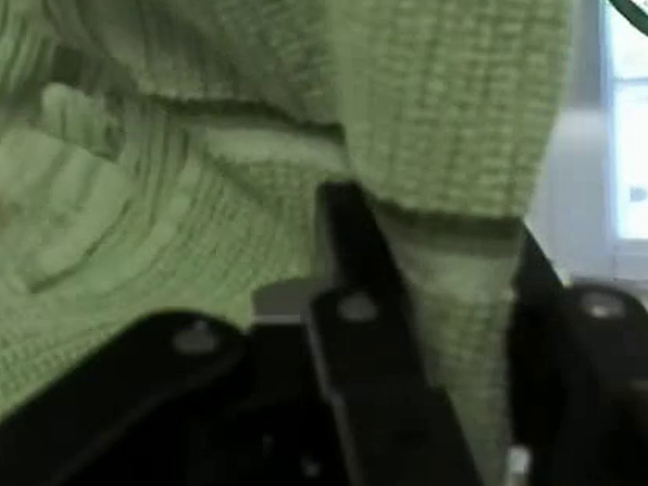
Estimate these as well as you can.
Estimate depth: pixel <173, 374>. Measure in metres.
0.115 metres from the camera.
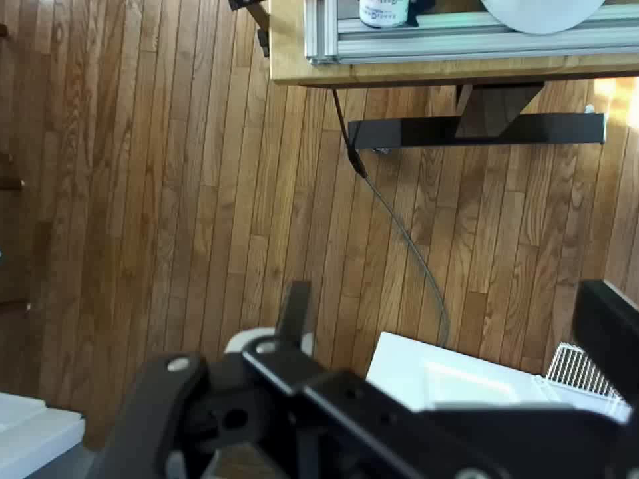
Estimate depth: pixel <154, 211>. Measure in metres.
1.482 metres from the camera.
